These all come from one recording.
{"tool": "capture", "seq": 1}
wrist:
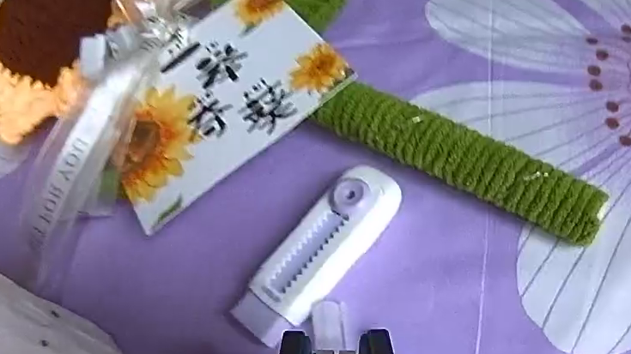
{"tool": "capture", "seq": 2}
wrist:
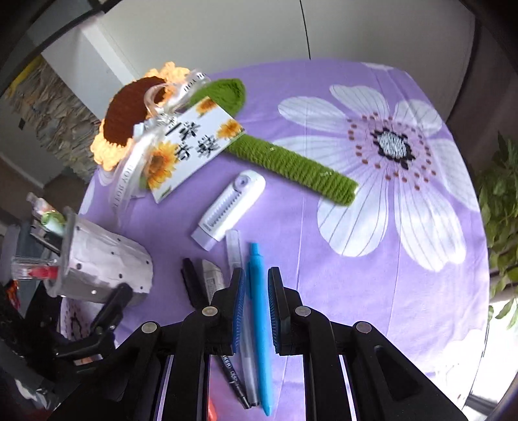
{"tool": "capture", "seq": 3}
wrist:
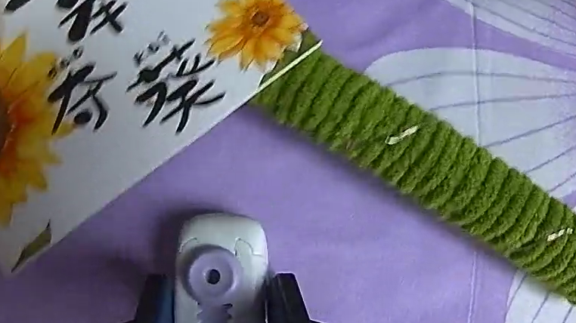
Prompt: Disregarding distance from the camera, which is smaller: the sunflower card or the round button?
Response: The round button

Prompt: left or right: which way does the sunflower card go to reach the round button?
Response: Right

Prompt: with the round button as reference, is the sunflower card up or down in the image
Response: Up

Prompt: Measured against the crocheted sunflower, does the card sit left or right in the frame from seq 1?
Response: Right

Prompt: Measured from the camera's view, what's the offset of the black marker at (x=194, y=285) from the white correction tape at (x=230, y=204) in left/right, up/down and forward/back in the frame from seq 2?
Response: 3 cm to the left, then 7 cm down, then 1 cm back

